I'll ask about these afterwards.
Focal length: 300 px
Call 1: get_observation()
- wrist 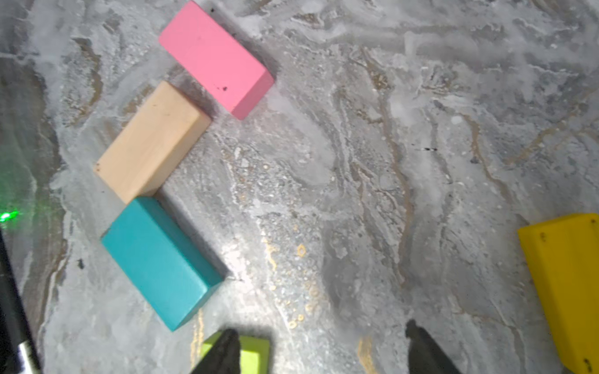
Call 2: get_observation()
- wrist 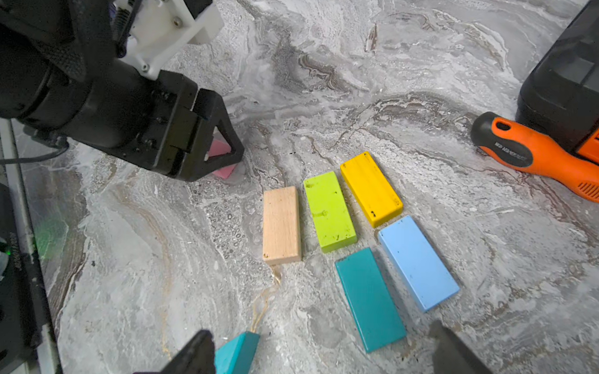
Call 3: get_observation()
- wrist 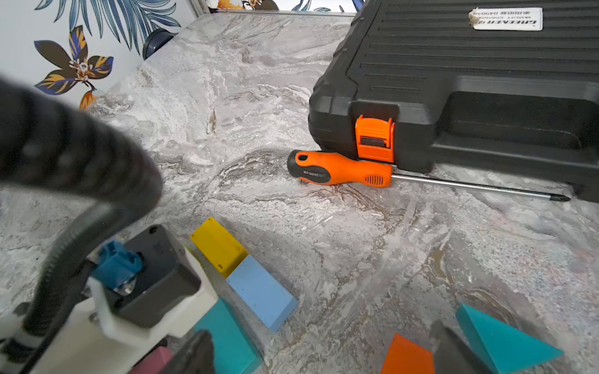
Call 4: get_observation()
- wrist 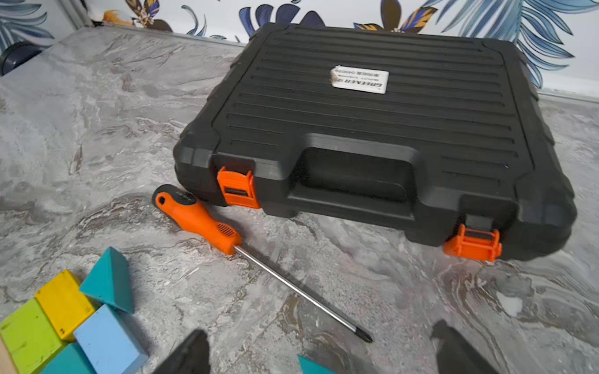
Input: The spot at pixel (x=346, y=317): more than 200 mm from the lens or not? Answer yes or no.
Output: yes
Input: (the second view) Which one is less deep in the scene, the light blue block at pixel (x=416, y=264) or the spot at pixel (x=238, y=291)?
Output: the light blue block at pixel (x=416, y=264)
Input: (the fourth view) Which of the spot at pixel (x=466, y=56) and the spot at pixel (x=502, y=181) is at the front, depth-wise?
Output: the spot at pixel (x=502, y=181)
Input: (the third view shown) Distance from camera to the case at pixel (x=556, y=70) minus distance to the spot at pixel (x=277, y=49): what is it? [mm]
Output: -297 mm
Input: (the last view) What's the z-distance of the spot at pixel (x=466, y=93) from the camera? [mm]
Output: 308 mm
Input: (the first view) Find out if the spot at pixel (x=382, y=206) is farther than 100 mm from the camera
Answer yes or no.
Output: yes
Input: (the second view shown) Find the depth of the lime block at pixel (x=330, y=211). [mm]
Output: 242 mm
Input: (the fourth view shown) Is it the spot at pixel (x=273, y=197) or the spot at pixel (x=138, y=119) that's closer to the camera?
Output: the spot at pixel (x=273, y=197)
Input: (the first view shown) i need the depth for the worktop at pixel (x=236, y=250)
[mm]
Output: 161 mm
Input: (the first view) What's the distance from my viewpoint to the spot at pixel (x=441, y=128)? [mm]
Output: 144 mm
